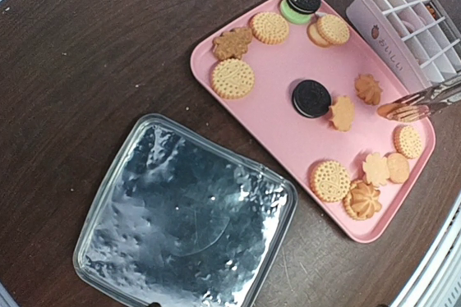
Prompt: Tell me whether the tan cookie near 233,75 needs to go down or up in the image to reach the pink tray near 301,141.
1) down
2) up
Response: 1

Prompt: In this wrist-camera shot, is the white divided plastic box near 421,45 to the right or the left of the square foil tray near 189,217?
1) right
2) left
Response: 1

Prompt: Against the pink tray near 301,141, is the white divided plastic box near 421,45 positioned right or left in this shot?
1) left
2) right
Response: 2

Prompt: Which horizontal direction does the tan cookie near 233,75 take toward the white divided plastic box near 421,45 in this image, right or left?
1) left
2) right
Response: 2

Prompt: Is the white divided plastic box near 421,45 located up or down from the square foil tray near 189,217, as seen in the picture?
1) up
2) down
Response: 1

